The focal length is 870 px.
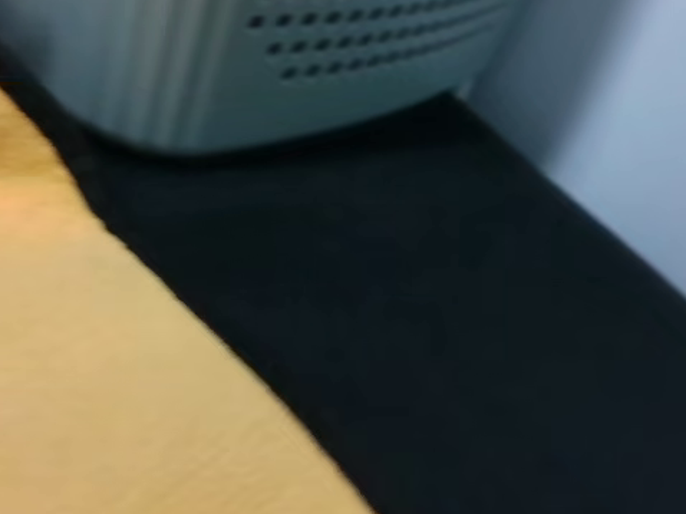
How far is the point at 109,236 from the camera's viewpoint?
0.245 meters

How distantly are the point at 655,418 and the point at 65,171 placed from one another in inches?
7.62

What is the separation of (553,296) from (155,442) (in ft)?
0.514

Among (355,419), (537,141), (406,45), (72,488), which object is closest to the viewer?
(72,488)

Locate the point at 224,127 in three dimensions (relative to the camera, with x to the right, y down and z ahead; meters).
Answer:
(-0.037, -0.041, 0.277)

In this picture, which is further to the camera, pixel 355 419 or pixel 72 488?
pixel 355 419

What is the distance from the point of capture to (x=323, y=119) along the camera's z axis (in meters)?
0.310

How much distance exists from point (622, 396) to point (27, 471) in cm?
17.7

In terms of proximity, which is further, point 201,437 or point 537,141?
point 537,141

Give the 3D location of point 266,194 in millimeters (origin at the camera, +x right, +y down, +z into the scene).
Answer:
(-25, -21, 288)

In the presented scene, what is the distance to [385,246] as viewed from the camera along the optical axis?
289 mm

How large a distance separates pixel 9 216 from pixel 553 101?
258mm

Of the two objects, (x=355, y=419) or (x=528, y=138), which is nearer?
(x=355, y=419)

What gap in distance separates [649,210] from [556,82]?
74 mm

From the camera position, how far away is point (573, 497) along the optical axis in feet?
0.765

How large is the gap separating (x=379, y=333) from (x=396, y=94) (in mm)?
117

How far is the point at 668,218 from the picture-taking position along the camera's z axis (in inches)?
14.62

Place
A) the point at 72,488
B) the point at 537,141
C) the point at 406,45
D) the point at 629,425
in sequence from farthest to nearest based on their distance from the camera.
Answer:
the point at 537,141 → the point at 406,45 → the point at 629,425 → the point at 72,488

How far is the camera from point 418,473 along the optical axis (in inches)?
8.68

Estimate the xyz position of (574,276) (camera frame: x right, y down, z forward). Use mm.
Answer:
(85, 7, 316)

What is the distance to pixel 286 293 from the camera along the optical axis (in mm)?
254

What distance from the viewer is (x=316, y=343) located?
0.798 ft

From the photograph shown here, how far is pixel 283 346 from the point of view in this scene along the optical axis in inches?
9.36
